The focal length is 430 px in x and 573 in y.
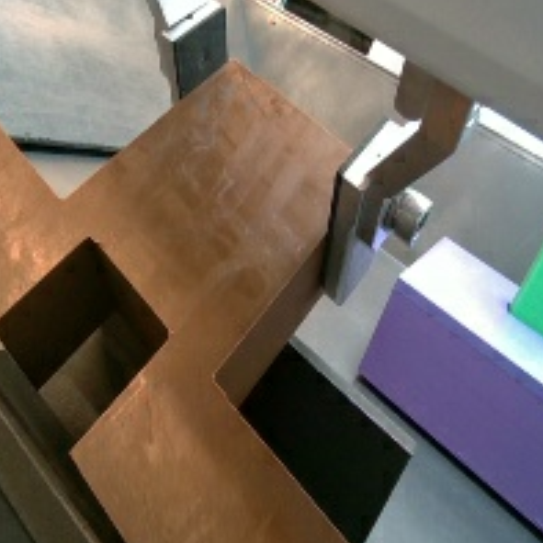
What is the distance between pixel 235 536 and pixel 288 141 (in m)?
0.083

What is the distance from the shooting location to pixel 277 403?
0.141 meters

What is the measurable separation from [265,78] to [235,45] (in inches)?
2.25

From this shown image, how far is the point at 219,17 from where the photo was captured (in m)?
0.137

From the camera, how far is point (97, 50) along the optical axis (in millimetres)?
343

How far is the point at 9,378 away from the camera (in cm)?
12.9

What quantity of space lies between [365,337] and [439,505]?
12.0cm

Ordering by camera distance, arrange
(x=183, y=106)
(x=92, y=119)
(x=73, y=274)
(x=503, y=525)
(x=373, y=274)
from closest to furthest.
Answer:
(x=73, y=274), (x=183, y=106), (x=503, y=525), (x=92, y=119), (x=373, y=274)

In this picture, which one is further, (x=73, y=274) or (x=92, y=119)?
(x=92, y=119)

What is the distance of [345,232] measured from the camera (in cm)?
10.9

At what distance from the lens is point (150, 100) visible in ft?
1.272

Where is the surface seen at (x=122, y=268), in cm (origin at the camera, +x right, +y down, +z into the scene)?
(-3.7, -0.1, 10.5)

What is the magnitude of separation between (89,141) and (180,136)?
0.738 feet

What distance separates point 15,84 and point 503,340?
321 millimetres

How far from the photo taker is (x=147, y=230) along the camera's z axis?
111 mm

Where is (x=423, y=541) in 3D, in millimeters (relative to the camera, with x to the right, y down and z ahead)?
(64, 85, 181)

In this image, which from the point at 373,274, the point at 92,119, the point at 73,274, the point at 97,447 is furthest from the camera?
the point at 373,274

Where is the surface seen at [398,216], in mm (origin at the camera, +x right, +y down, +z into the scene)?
(32, -10, 110)

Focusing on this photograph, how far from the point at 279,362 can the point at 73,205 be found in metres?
0.071

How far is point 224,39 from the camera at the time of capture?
14.3 cm

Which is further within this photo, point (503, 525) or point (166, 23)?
point (503, 525)

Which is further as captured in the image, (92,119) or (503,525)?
(92,119)

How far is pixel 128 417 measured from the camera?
3.48 inches
